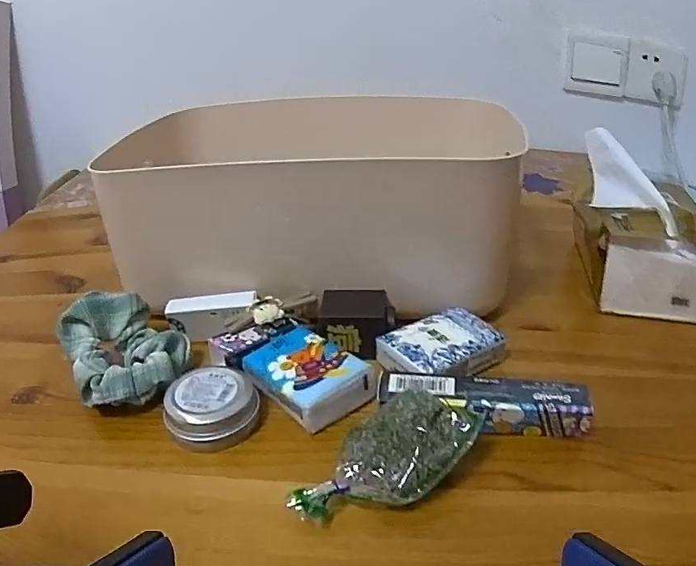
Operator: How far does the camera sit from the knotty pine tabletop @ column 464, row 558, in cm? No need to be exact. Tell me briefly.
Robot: Measured from the camera, the knotty pine tabletop @ column 464, row 558 is 24 cm away.
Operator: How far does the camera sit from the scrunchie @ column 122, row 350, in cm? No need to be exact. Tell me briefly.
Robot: Measured from the camera, the scrunchie @ column 122, row 350 is 37 cm away.
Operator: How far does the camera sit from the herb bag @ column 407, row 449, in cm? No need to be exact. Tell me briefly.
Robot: Measured from the camera, the herb bag @ column 407, row 449 is 26 cm away.
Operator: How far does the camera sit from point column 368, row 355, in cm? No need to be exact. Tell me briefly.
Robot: Measured from the camera, point column 368, row 355 is 37 cm away.
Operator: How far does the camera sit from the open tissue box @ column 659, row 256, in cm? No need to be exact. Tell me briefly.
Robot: Measured from the camera, the open tissue box @ column 659, row 256 is 38 cm away.
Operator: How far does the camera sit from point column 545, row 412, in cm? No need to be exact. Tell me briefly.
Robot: Measured from the camera, point column 545, row 412 is 29 cm away.
